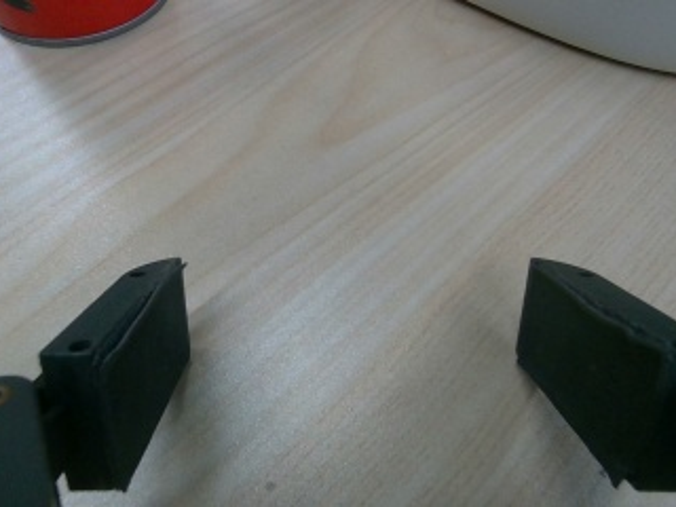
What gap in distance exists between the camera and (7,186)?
0.125 m

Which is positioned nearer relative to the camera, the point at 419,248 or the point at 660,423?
the point at 660,423

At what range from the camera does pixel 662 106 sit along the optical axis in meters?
0.152

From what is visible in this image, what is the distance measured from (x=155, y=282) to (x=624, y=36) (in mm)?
161

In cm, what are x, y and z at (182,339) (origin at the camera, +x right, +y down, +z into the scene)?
(-3.4, 1.8, 9.7)

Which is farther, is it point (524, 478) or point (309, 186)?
point (309, 186)

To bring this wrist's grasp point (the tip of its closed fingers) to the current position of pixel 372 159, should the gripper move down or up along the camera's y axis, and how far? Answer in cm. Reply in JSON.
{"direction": "up", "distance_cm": 3.5}

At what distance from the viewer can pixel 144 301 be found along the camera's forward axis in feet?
0.241

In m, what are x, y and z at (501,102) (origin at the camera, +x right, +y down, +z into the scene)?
(0.052, -0.049, 0.150)

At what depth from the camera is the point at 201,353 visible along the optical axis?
0.105 metres

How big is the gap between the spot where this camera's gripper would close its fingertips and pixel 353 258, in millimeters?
8

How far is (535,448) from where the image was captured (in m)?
0.099

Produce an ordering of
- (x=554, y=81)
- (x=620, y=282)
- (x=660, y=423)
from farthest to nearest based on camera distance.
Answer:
(x=554, y=81) > (x=620, y=282) > (x=660, y=423)

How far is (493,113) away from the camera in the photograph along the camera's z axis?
5.80 inches

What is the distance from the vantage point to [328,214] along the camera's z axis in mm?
125

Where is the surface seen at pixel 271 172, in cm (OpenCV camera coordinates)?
(-1.9, -2.3, 13.1)

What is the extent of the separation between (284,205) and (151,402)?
0.217 feet

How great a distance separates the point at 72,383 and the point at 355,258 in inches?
2.90

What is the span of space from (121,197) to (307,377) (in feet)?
0.236

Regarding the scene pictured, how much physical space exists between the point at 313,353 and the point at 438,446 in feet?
0.109

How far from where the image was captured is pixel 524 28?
0.169 meters

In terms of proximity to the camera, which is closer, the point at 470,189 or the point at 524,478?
the point at 524,478

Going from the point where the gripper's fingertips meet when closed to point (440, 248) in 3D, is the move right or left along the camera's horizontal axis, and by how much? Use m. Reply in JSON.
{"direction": "right", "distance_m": 0.022}

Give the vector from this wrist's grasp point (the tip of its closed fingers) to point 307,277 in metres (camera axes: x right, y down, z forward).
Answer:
(-0.012, -0.001, 0.002)

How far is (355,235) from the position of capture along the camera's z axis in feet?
0.402

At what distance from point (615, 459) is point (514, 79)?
0.124 meters

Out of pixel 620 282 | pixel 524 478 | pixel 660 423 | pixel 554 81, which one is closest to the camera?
pixel 660 423
